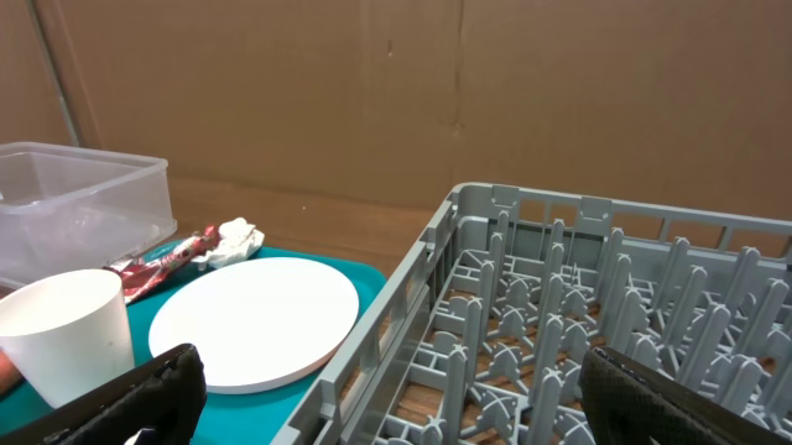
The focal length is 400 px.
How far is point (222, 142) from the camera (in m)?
0.763
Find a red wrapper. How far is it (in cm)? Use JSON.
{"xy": [141, 273], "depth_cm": 42.6}
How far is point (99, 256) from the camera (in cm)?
47.8
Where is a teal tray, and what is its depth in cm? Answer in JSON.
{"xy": [243, 419], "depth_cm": 29.7}
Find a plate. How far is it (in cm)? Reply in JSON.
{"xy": [265, 314], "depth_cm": 40.4}
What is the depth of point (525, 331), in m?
0.360
